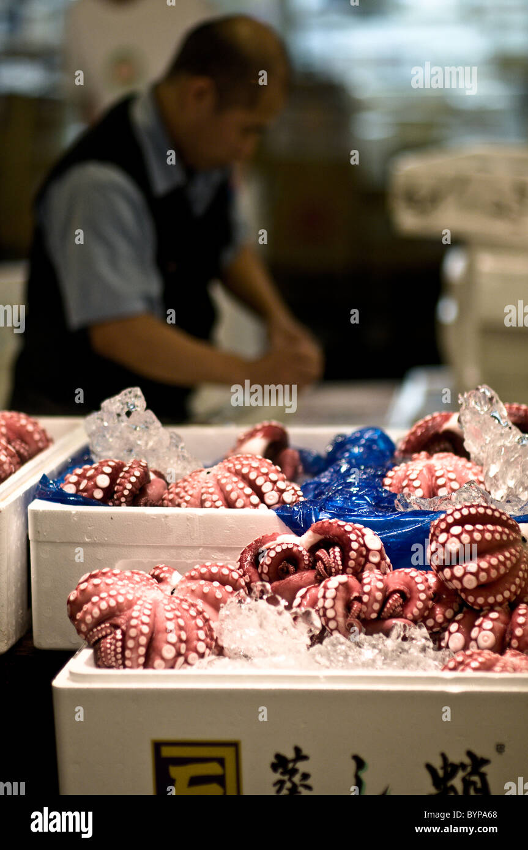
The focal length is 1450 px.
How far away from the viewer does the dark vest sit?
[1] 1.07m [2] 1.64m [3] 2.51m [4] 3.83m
[3]
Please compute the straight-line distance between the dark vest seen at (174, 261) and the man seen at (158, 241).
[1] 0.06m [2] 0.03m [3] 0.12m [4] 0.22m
[1]
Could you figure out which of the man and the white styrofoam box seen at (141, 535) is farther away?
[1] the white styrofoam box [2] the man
[2]
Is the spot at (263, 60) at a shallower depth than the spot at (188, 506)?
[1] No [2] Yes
[1]
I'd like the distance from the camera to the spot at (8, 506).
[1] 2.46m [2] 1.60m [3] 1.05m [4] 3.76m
[2]
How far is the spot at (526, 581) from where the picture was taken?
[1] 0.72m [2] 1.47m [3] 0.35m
[2]
